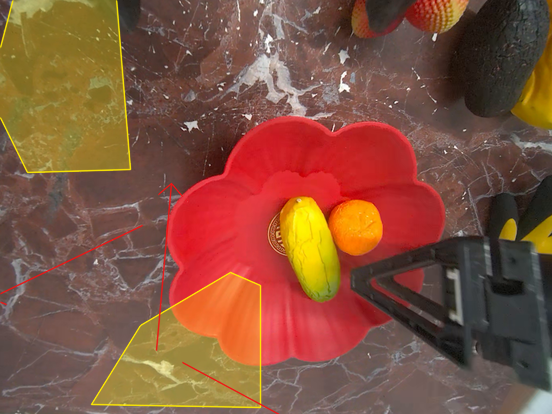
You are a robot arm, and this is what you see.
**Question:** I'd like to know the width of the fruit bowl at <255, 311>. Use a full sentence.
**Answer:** The span of the fruit bowl at <255, 311> from edge to edge is 245 mm.

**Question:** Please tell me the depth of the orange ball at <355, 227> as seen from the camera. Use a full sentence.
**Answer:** In this image, the depth of the orange ball at <355, 227> is roughly 256 mm.

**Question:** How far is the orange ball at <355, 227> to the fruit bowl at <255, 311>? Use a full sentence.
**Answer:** The direct distance between the orange ball at <355, 227> and the fruit bowl at <255, 311> works out to 139 mm.

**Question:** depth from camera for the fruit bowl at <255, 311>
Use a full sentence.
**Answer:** Along the camera's viewing axis, the fruit bowl at <255, 311> is 296 mm out.

